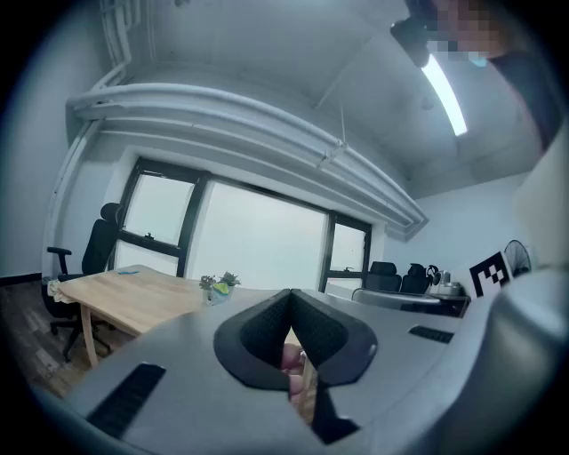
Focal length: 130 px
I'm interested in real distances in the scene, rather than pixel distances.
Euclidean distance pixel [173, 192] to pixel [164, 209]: 0.21 metres
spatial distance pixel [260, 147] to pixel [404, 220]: 2.93 metres
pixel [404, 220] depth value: 2.24 metres
